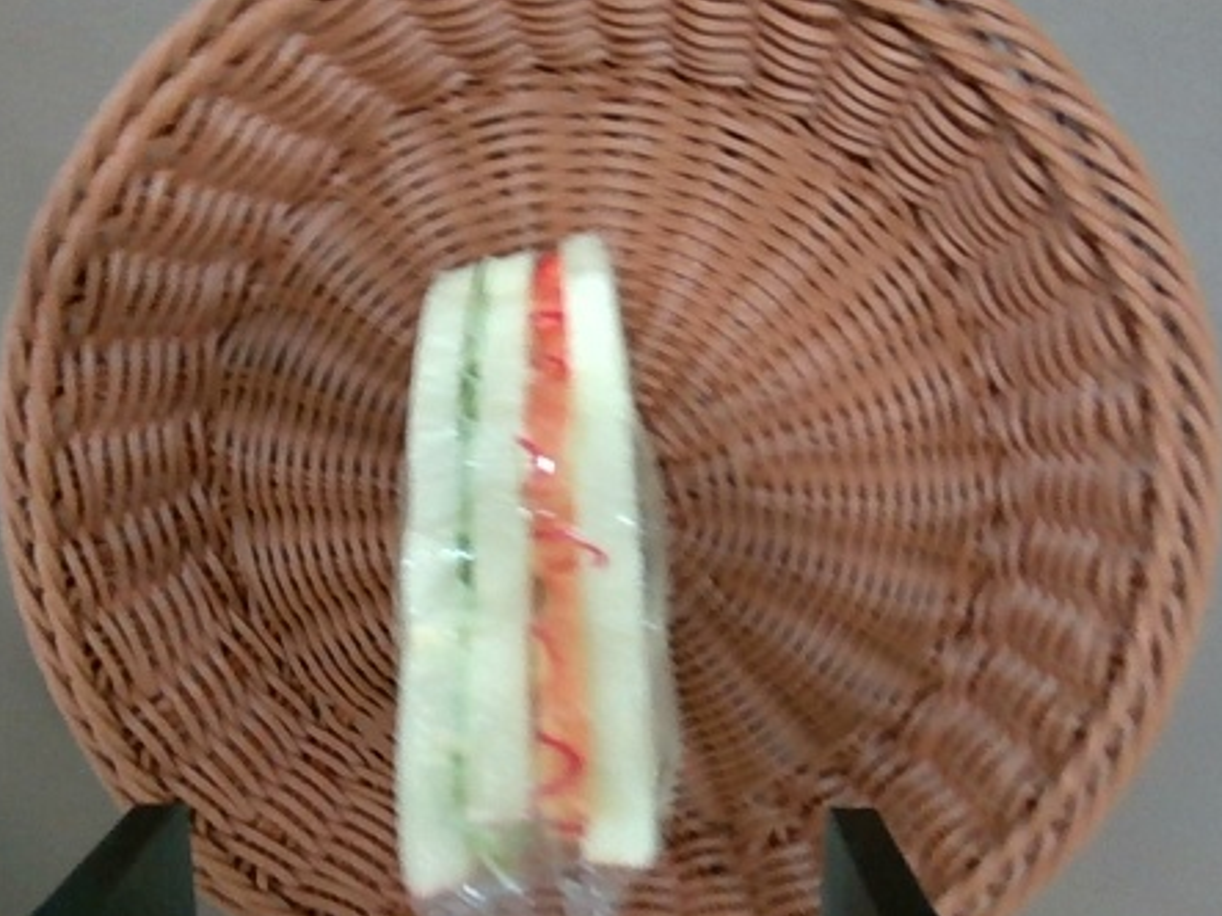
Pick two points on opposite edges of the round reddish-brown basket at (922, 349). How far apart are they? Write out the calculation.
Actual size ~ 29.0 cm
Opposite edges: (76, 731), (1140, 165)
Size in pixels = sqrt((1140 - 76)**2 + (731 - 165)**2) = 1205 px
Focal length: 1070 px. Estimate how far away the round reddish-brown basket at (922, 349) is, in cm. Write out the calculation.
Depth = focal length * actual size / size in pixels = 1070 * 29.0 / 1205 = 25.8 cm
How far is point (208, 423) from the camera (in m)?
0.302
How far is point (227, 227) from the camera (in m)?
0.277
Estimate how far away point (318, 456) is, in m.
0.299
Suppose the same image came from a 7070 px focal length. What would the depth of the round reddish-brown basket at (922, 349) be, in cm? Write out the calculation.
Depth = focal length * actual size / size in pixels = 7070 * 29.0 / 1205 = 170.1 cm
